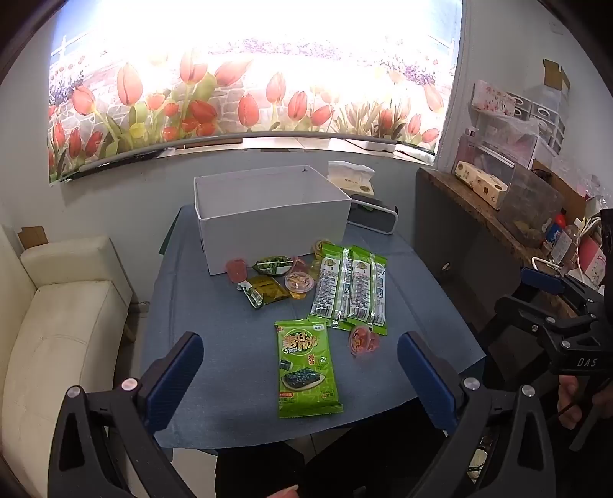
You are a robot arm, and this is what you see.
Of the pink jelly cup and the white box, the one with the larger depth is the white box.
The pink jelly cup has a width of 0.045 m.
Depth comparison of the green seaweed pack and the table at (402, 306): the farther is the table.
